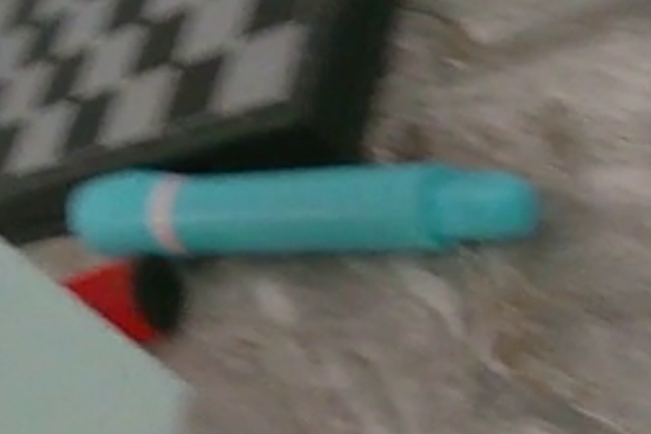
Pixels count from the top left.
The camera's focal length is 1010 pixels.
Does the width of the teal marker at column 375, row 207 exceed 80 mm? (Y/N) N
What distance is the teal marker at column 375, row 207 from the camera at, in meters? about 0.380 m
